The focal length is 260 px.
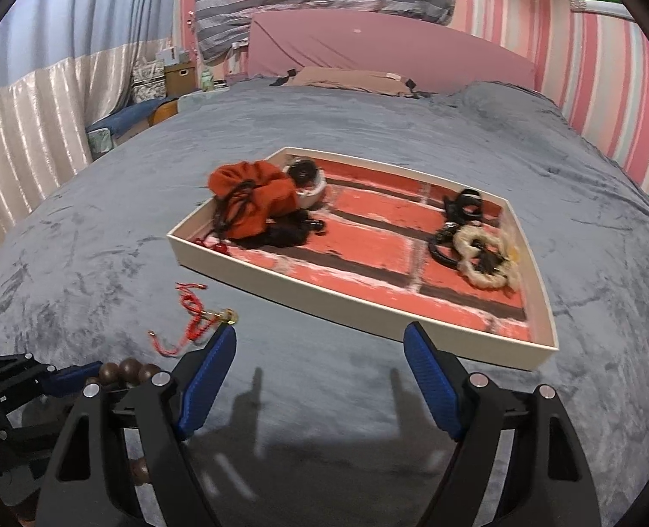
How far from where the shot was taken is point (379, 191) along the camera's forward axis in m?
0.342

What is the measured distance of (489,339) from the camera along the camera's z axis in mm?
146

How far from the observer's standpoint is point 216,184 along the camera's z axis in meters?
0.239

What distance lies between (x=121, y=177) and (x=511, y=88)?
1.843 m

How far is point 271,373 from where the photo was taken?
158 mm

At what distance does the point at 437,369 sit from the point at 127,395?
4.26 inches

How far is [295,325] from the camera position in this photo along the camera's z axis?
0.610ft

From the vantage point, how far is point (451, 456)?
0.116 m

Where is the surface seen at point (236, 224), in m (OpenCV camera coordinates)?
(-0.079, -0.035, 0.228)

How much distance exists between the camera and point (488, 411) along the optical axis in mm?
59

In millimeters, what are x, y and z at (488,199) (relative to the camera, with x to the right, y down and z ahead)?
(227, -87, 307)

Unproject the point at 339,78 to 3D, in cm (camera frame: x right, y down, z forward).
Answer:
(9.3, -103.8, 122.9)

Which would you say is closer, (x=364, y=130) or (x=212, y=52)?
(x=364, y=130)

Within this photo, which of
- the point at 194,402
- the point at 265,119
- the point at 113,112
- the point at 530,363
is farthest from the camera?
the point at 113,112

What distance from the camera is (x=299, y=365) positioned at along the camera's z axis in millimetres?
164

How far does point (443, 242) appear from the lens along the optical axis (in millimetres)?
259

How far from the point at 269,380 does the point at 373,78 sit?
1.618 meters

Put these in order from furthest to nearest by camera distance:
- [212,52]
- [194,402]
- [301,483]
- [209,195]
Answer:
[212,52] → [209,195] → [301,483] → [194,402]

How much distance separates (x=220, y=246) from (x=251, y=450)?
0.588 feet

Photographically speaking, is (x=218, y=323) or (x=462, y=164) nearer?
(x=218, y=323)

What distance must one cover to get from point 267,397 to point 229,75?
6.910ft

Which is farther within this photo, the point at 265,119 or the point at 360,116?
the point at 360,116

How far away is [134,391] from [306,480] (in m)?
0.103
